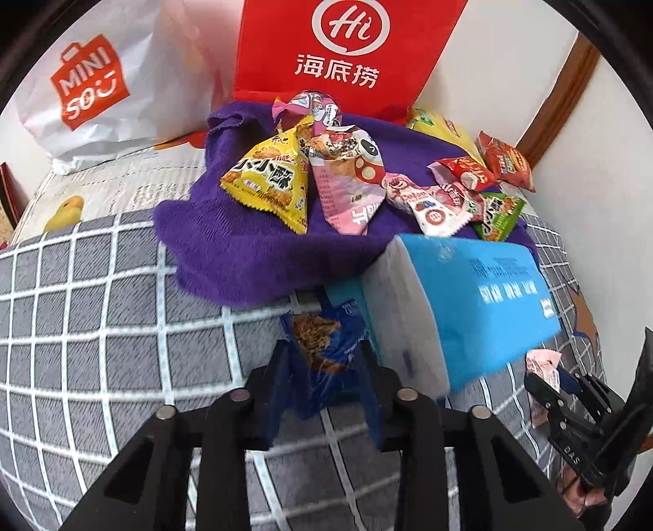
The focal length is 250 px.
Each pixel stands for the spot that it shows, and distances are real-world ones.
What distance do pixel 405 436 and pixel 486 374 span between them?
0.069 metres

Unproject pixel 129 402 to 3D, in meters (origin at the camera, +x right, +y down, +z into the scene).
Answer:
(-0.108, 0.066, 0.098)

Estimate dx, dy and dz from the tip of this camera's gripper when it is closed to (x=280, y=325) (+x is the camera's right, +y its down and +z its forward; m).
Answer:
(-0.024, -0.011, 0.013)

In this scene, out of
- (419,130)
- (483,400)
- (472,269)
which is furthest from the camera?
(419,130)

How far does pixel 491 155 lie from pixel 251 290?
540mm

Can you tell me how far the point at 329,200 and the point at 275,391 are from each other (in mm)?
136

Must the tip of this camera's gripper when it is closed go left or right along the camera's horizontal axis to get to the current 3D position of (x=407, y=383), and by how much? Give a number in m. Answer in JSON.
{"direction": "right", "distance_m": 0.046}

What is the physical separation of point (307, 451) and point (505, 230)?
0.262 m

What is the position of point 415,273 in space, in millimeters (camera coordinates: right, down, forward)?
(45, -5, 117)

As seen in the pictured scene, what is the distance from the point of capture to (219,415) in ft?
0.212

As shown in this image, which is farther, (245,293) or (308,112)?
(308,112)

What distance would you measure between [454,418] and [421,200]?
153 millimetres

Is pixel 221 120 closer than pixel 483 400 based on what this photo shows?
No

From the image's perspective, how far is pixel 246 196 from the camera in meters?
0.148

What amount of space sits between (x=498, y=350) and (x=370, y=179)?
0.455 ft

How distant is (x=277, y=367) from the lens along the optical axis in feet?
0.307

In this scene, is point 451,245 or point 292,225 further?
point 292,225

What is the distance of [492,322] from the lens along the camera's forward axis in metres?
0.112

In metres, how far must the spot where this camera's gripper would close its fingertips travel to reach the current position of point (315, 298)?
0.038

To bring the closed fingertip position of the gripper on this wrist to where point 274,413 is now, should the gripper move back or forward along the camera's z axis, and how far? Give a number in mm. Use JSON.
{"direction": "back", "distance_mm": 56}

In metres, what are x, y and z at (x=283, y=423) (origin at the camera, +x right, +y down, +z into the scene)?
(-0.021, 0.074, 0.118)

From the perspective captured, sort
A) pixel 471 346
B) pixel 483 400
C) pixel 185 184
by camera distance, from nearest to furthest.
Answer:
pixel 471 346 → pixel 483 400 → pixel 185 184

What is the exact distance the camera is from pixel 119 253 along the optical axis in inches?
5.25

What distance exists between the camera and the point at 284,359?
0.100 metres

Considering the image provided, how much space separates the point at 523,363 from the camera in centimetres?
17.5

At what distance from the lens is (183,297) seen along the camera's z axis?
0.453 ft

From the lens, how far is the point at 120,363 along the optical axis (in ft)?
0.347
